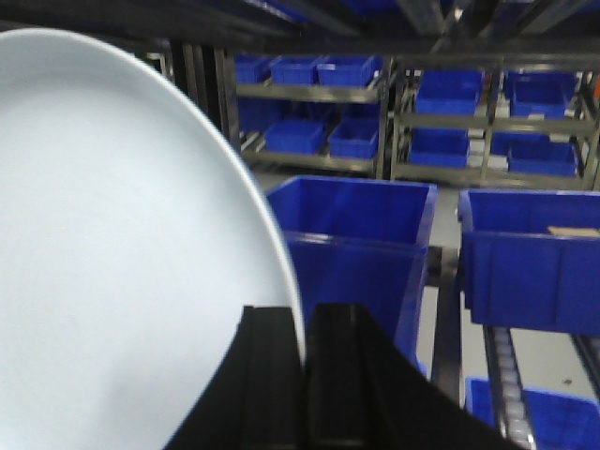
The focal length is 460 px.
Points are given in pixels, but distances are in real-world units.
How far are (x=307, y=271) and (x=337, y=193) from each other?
43.5cm

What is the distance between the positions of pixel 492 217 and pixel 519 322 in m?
0.303

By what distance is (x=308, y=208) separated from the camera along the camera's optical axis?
113.7cm

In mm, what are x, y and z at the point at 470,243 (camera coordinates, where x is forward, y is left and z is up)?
(768, -281, -56)

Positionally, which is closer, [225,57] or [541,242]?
[541,242]

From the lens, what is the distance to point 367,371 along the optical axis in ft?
0.290

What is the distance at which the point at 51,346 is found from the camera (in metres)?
0.167

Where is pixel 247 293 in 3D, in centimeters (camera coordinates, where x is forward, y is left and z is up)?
(13.5, 1.5, -2.5)

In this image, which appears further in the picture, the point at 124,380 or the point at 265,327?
the point at 124,380

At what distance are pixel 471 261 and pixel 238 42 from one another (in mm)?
606

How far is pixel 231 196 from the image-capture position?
0.133 meters

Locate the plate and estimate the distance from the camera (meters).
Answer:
[113, 272], 0.154 meters

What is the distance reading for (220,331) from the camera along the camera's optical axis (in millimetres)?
143

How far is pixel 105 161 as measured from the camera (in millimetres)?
147

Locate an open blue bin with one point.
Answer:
(361,239)

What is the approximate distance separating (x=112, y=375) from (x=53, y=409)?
29 mm

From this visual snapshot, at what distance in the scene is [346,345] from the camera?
0.328 feet

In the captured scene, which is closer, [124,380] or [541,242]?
[124,380]

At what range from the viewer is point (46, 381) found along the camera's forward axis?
0.550 ft
